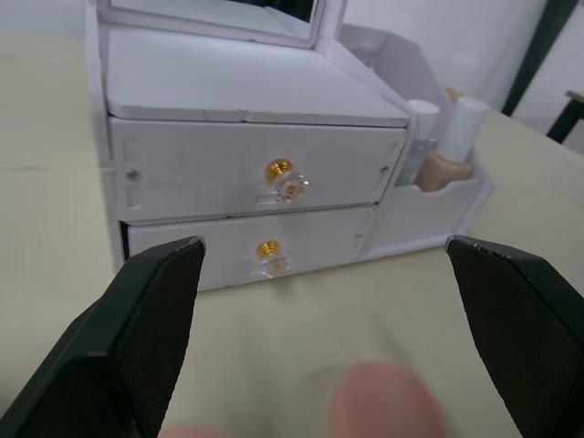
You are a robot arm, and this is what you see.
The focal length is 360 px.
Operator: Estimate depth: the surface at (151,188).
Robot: About 16.2 cm.
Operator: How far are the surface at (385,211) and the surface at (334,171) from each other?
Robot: About 6.9 cm.
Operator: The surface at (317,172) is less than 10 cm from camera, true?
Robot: No.
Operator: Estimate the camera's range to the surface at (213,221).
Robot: About 18.9 cm.
